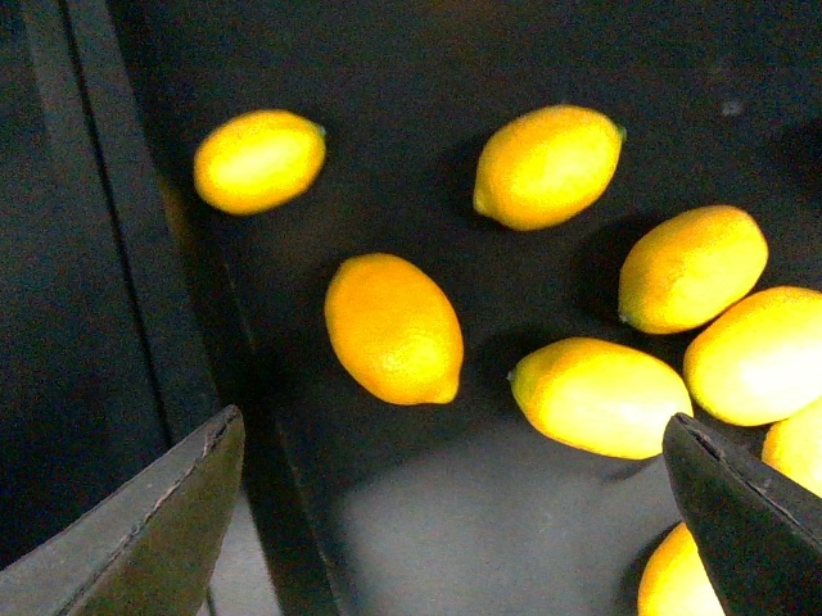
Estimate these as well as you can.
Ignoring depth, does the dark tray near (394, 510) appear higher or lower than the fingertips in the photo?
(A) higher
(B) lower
B

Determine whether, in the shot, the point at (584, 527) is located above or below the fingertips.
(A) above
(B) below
B

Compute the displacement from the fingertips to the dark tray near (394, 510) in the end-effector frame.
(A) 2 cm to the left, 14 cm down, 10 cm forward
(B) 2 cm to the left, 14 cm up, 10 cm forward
A

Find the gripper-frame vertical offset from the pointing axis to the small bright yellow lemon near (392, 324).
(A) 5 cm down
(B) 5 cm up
A

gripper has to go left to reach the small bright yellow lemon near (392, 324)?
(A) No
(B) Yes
B

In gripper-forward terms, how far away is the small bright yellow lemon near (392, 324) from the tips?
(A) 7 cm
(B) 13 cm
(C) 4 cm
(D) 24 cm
B

